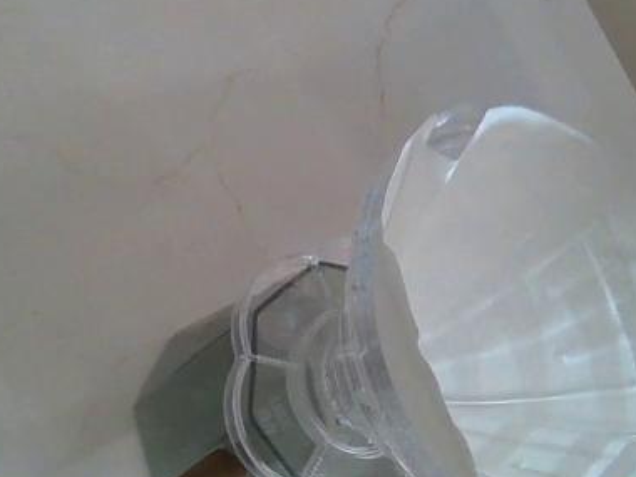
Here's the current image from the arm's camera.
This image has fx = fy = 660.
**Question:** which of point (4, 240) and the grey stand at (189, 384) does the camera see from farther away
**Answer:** point (4, 240)

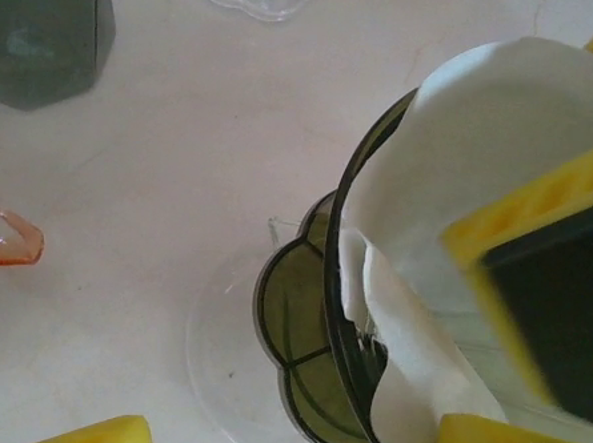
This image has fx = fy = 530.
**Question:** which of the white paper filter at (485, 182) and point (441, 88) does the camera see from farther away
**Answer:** the white paper filter at (485, 182)

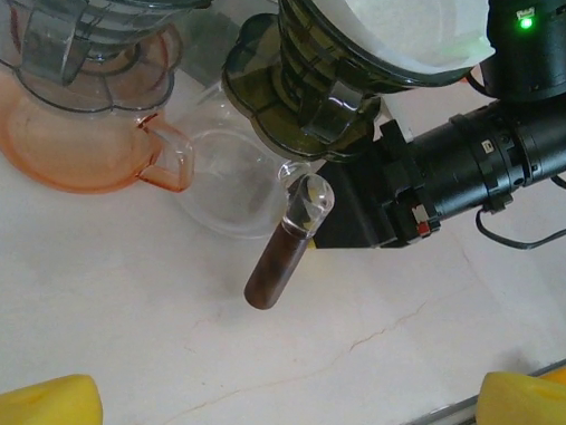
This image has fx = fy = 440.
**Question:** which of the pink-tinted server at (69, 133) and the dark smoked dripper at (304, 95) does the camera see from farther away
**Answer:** the pink-tinted server

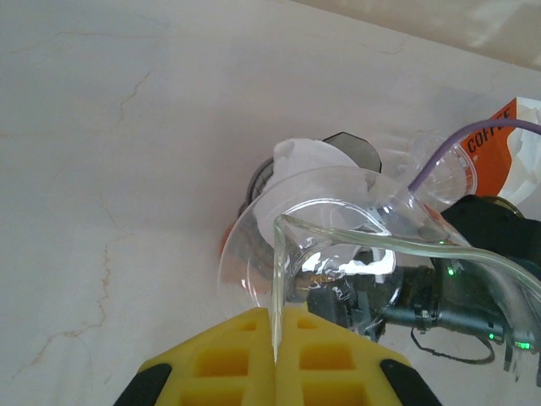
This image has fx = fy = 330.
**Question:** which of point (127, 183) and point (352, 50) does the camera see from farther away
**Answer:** point (352, 50)

